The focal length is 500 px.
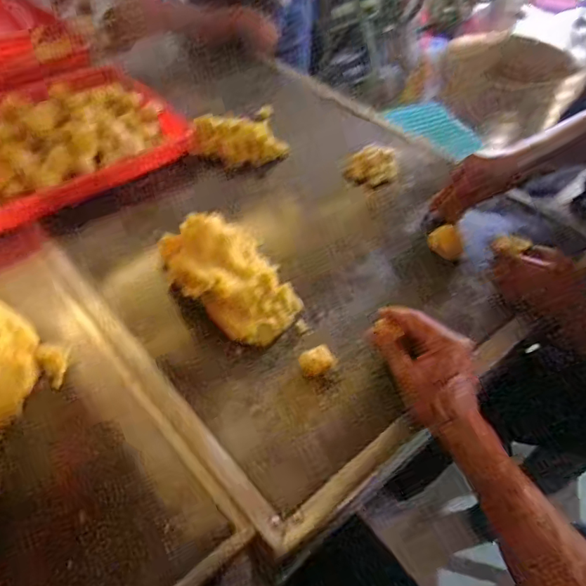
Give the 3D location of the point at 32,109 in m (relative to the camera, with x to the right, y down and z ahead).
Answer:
(-0.423, -0.297, 0.791)

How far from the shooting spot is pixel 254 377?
0.546 meters

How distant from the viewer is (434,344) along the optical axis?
500mm

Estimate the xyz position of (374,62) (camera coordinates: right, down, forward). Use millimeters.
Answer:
(329, -939, 2076)

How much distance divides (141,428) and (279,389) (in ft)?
0.495

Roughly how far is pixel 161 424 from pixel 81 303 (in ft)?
0.650

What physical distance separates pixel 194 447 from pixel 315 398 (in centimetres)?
13.8

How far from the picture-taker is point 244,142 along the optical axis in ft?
2.565

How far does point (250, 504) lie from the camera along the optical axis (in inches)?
17.89

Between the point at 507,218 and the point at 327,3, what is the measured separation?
1.869 m

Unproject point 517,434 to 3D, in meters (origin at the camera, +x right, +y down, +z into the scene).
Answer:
(0.532, 0.339, 1.210)

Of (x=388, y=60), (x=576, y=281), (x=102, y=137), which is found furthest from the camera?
(x=388, y=60)

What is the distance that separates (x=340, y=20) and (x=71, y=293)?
76.53 inches

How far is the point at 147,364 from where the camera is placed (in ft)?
1.804

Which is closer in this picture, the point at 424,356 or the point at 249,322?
the point at 424,356

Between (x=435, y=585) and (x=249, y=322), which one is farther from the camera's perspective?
(x=435, y=585)

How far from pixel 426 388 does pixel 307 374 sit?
12.7 centimetres

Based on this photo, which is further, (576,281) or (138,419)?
(576,281)

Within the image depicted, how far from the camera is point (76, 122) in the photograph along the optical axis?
2.425 feet

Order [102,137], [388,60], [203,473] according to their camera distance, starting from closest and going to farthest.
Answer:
[203,473], [102,137], [388,60]

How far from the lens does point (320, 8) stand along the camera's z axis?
2.223 meters

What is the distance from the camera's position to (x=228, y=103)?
1.159 m

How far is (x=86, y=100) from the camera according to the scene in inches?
31.16
